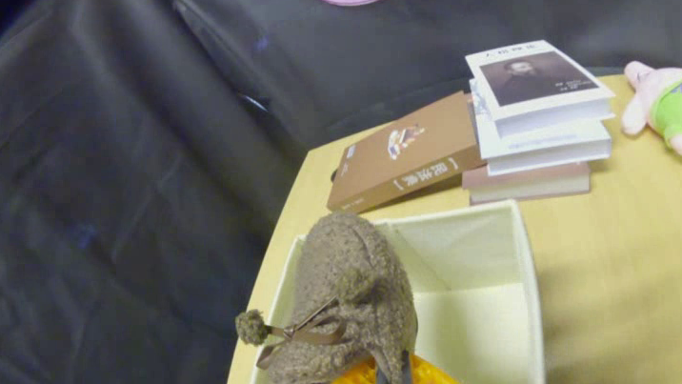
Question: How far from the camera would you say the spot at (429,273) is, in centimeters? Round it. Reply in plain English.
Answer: From the viewpoint of this photo, the spot at (429,273) is 29 cm away.

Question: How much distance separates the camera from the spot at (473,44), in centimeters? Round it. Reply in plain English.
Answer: The camera is separated from the spot at (473,44) by 62 cm.

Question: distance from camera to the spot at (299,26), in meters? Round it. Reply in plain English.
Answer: Measured from the camera, the spot at (299,26) is 0.70 m away.

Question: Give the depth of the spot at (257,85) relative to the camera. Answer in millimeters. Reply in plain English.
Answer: The spot at (257,85) has a depth from the camera of 839 mm.

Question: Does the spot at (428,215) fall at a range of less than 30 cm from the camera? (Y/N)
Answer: Y

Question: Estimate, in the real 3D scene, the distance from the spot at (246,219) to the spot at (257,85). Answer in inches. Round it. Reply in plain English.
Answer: As the crow flies, the spot at (246,219) to the spot at (257,85) is 17 in.

